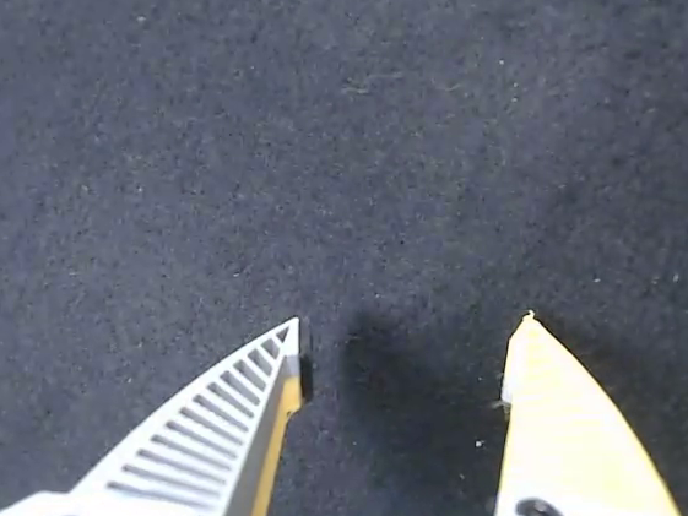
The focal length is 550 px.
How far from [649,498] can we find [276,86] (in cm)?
14.0

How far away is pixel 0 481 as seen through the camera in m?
0.183

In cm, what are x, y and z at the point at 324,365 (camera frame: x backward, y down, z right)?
(-16.3, 3.2, -0.6)

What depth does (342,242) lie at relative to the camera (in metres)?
0.162

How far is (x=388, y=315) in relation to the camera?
0.158 metres

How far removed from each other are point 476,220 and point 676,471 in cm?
7.9

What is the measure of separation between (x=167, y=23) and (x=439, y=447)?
15.6 cm

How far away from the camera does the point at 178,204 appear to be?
0.574 feet

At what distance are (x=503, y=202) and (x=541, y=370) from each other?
54 millimetres

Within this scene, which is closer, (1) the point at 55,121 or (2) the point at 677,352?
(2) the point at 677,352

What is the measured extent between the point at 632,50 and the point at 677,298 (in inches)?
2.53

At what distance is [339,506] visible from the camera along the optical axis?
161mm

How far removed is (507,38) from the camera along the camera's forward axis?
0.153 metres

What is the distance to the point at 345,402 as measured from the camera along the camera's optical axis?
161 millimetres

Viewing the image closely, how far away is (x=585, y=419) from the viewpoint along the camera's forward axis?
9.8cm

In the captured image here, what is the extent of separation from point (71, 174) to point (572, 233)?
0.517 ft

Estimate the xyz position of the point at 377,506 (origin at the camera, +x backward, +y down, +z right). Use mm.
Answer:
(-158, 71, 9)

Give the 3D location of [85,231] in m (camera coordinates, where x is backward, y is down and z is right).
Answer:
(-0.183, -0.009, -0.085)

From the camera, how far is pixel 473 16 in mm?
156
